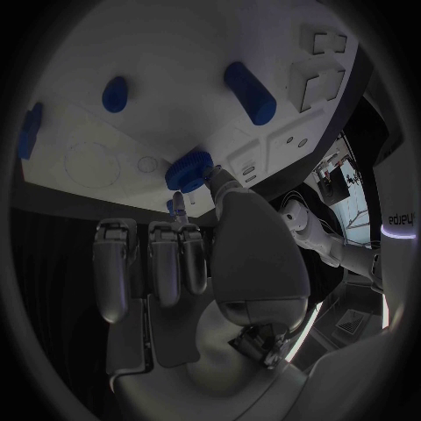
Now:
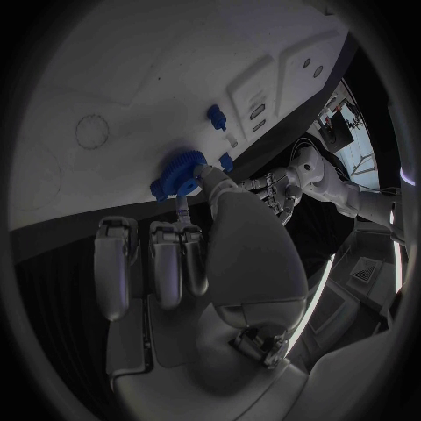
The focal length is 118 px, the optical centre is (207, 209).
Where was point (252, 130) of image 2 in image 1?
[245, 181]
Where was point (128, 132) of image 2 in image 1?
[165, 170]
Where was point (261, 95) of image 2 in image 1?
[251, 161]
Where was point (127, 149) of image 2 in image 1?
[161, 178]
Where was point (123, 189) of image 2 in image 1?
[148, 199]
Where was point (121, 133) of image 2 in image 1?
[161, 169]
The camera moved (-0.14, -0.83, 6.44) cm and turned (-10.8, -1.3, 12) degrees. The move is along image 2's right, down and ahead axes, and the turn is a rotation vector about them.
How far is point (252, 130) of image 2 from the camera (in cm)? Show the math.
In image 1: (245, 181)
Lens distortion: too large to triangulate
Depth ≈ 15.9 cm
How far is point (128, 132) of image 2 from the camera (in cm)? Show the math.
In image 1: (165, 170)
Lens distortion: too large to triangulate
Depth ≈ 6.9 cm
